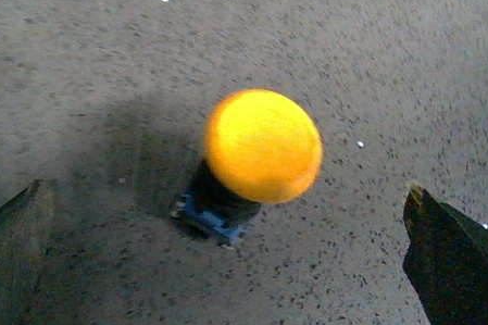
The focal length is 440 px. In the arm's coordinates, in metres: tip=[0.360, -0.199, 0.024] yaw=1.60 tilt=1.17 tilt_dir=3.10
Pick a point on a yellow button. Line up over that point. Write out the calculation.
Yellow button: at (264, 151)
Going straight down, the gripper lands at: (162, 293)
Error right in the picture ≈ 0.017 m
Error up in the picture ≈ 0.023 m
Picture right, in the arm's axes = (cos(yaw), sin(yaw)) = (cos(1.60), sin(1.60)) = (-0.029, 1.000)
Picture up, in the arm's axes = (-sin(yaw), cos(yaw)) = (-1.000, -0.029)
Move = error right × picture right + error up × picture up = 0.017 × (-0.029, 1.000) + 0.023 × (-1.000, -0.029) = (-0.023, 0.016) m
Goal = tip + move = (0.360, -0.199) + (-0.023, 0.016) = (0.337, -0.183) m
Length of the move = √((-0.023)² + 0.016²) = 0.028 m
Already lined up (within 0.02 m)? 0.028 ≥ 0.02, so no
